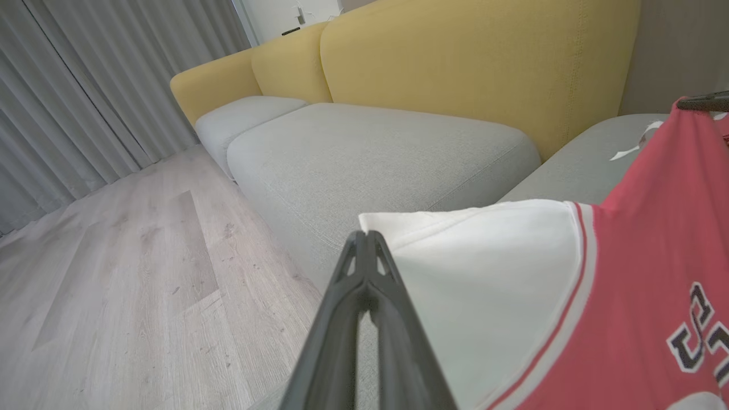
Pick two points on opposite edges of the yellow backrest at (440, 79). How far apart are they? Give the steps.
Physical size ~ 109.9 cm
Endpoints: (326, 79), (625, 79)
Size in pixels = 625 - 326 = 299 px
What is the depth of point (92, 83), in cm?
226.9
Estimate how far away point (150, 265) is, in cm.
121.1
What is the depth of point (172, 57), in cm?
252.2
